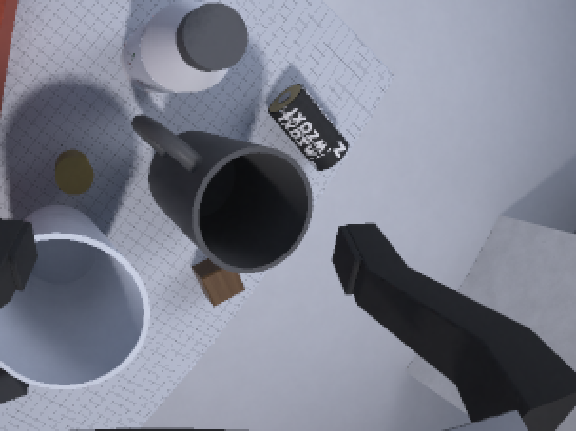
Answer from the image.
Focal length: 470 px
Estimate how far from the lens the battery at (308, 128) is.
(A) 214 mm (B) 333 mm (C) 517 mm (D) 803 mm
(B)
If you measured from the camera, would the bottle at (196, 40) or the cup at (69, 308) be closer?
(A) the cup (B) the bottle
(B)
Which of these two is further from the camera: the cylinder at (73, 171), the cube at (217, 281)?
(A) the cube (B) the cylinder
(A)
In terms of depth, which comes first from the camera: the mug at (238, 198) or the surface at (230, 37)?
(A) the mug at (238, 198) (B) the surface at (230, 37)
(B)
